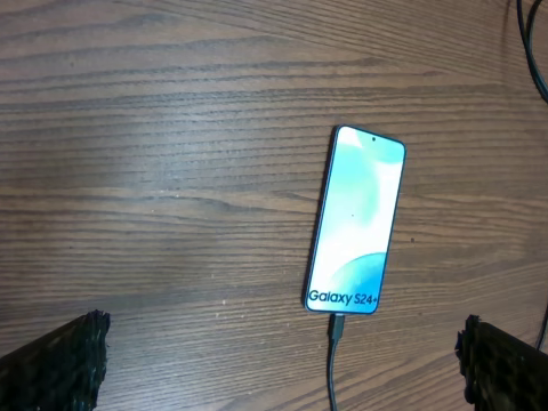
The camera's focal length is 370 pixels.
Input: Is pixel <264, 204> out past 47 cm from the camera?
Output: no
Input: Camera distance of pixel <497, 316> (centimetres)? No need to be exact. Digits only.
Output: 41
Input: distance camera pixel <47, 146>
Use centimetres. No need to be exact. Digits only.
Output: 23
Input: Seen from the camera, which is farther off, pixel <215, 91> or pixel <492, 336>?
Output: pixel <215, 91>
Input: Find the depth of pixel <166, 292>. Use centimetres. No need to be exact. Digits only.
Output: 27
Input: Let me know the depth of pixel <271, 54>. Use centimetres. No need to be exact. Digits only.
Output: 28
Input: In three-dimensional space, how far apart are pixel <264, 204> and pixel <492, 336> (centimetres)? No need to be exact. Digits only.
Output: 22
